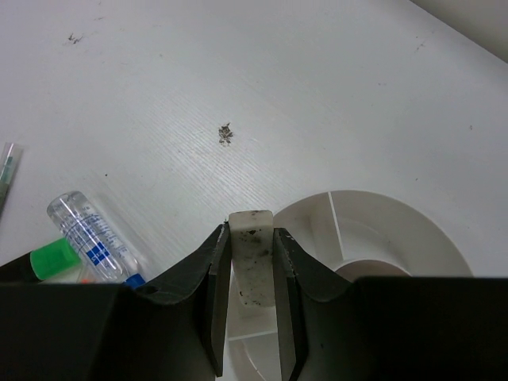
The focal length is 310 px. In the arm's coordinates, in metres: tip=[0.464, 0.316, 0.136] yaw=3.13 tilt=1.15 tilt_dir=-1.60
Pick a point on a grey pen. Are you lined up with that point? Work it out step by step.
Grey pen: pixel (13, 150)
Where the gripper would land if lowered vertically: (251, 232)
Error right in the picture ≈ -0.226 m
Error up in the picture ≈ 0.099 m
Picture right, in the arm's axes = (cos(yaw), sin(yaw)) = (cos(3.13), sin(3.13)) = (-1.000, 0.012)
Picture up, in the arm's axes = (-sin(yaw), cos(yaw)) = (-0.012, -1.000)
Move = error right × picture right + error up × picture up = -0.226 × (-1.000, 0.012) + 0.099 × (-0.012, -1.000) = (0.225, -0.102) m
New position = tip + move = (0.464, 0.316) + (0.225, -0.102) = (0.689, 0.214) m
Distance to move = √(0.225² + (-0.102)²) = 0.247 m
Lined up (within 0.02 m)? 0.247 ≥ 0.02, so no
